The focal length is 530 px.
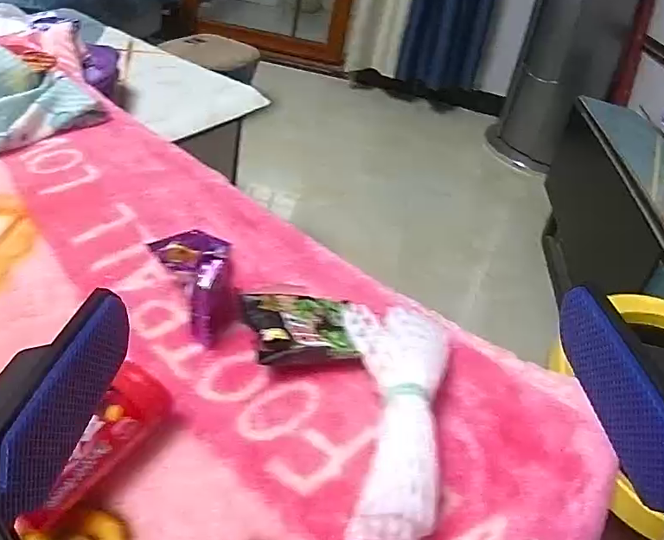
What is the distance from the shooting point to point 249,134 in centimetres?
164.9

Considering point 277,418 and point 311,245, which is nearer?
point 277,418

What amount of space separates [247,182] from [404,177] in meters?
0.49

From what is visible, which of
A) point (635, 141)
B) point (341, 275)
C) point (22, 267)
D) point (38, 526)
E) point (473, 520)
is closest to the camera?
point (38, 526)

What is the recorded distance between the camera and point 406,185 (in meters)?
1.57

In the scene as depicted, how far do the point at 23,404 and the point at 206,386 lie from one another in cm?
19.2

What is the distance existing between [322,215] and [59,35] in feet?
2.85

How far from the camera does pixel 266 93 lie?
1.92m

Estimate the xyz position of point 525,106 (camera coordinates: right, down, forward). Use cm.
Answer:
(69.1, -55.9, 173.8)

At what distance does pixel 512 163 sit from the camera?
1.81m

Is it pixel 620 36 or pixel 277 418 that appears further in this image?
pixel 620 36

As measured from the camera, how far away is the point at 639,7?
1.50 metres

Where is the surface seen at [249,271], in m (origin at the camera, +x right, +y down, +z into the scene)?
(-0.052, 0.001, 0.334)

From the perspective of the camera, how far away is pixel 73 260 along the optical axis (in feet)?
1.00

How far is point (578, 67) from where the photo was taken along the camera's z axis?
160.3cm

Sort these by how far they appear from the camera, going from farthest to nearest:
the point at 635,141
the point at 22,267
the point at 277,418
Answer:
the point at 635,141 → the point at 22,267 → the point at 277,418

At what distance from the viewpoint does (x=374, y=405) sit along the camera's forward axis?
0.27 m

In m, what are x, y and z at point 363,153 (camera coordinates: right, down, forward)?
(0.102, -0.374, 1.691)

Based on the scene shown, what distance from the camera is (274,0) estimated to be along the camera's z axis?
2.23 meters

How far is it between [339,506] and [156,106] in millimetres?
722

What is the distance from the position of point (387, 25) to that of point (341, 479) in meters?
1.96

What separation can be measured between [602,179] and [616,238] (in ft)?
0.56

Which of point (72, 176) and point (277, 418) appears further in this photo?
point (72, 176)
